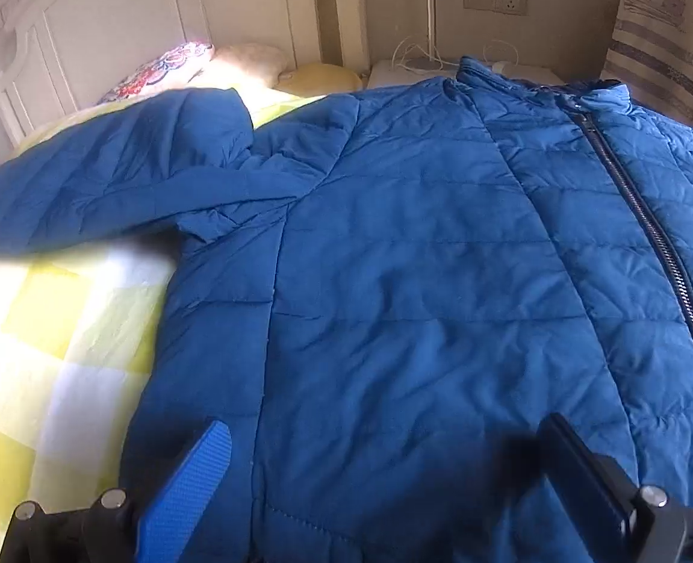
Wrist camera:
[request] Distance of pixel (280, 388) from the lens?
[reply] 12.7 centimetres
[request] Need the camera-distance difference: pixel (270, 29) minus pixel (342, 205).
[reply] 62.5 centimetres
[request] How far is it from the large blue quilted jacket at (435, 293) over to pixel (95, 424)?
[reply] 17.3 centimetres
[request] Which of the two, pixel (302, 509) or the large blue quilted jacket at (435, 293), is further from the camera?
[reply] The large blue quilted jacket at (435, 293)
[request] how far away is pixel (589, 101) from the camera in this shot
[reply] 25.5 centimetres
[request] Can you tell if pixel (545, 354) is closer to the camera than pixel (95, 424)? Yes or no?
[reply] Yes
